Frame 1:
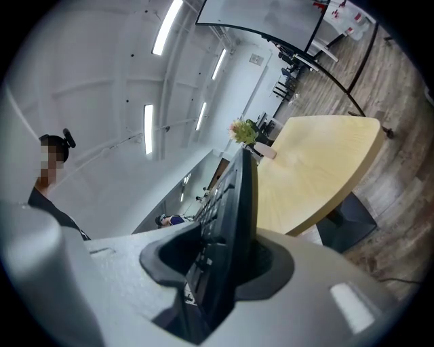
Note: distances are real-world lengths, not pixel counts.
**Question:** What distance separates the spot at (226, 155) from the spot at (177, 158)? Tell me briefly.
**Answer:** Looks like 9.3 ft.

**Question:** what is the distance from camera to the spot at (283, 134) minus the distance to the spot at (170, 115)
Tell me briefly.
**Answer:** Roughly -8.7 ft.

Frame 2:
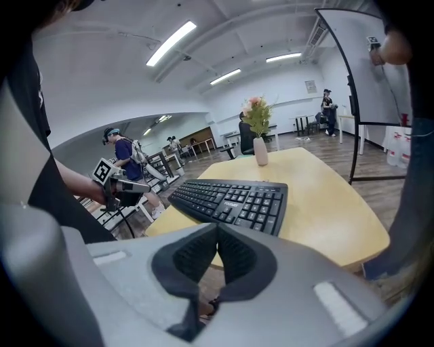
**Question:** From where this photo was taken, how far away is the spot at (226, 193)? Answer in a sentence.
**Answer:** Its depth is about 0.9 ft.

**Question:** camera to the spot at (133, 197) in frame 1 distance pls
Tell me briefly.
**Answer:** Estimated at 9.2 ft.

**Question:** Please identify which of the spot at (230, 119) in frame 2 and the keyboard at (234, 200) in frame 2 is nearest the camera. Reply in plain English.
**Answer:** The keyboard at (234, 200) in frame 2, by the look of it.

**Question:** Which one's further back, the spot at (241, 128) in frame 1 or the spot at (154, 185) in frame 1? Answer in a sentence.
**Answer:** The spot at (154, 185) in frame 1 sits farther back.

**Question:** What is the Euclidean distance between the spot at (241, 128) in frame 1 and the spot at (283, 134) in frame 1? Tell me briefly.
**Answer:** 0.9 ft or so.

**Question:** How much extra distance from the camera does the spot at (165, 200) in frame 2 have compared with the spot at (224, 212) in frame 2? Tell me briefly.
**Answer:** Around 6.6 ft deeper.

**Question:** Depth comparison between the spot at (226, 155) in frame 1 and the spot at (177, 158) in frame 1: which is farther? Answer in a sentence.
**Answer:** The spot at (226, 155) in frame 1 is the more distant one.

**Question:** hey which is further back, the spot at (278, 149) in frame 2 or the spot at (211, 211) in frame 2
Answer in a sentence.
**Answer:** I'd go with the spot at (278, 149) in frame 2.

